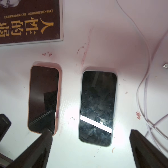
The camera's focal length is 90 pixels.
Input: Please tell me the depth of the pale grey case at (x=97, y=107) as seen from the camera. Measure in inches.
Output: about 8.0 inches
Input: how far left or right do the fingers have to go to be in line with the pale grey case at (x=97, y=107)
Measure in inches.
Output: 0.7 inches right
